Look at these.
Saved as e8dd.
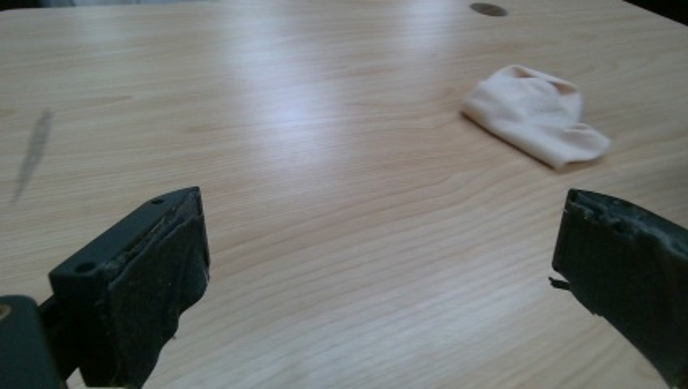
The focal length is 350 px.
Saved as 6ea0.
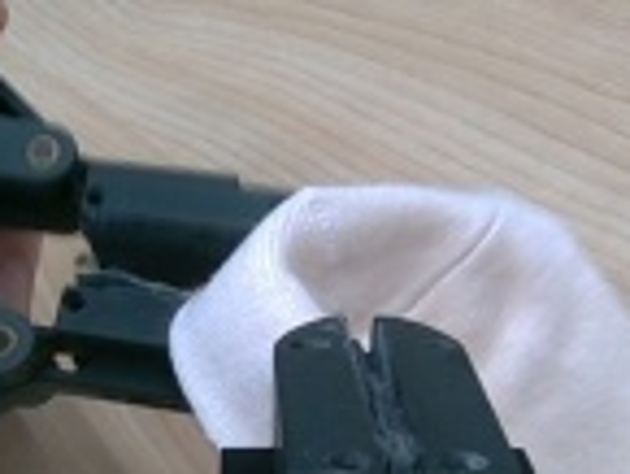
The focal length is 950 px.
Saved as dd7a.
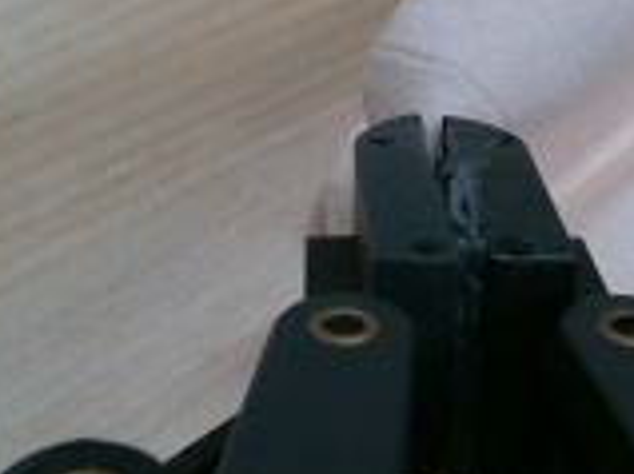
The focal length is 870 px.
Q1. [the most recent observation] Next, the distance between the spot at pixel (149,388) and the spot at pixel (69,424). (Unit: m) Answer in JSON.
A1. {"estimate_m": 0.013}

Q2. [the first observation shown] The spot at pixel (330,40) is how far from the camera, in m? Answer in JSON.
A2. {"estimate_m": 0.353}

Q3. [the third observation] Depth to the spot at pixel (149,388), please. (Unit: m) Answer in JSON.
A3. {"estimate_m": 0.138}

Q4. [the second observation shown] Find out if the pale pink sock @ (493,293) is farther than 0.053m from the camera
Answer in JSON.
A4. {"estimate": true}

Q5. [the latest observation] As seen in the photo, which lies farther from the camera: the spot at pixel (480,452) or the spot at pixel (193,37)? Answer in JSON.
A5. {"estimate": "spot at pixel (193,37)"}

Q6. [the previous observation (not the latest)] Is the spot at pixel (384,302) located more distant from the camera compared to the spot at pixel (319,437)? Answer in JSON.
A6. {"estimate": true}

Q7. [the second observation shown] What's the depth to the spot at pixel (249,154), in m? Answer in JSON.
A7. {"estimate_m": 0.281}

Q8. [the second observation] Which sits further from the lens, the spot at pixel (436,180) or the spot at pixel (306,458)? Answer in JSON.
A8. {"estimate": "spot at pixel (436,180)"}

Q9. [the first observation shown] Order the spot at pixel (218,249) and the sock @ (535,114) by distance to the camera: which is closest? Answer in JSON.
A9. {"estimate": "spot at pixel (218,249)"}

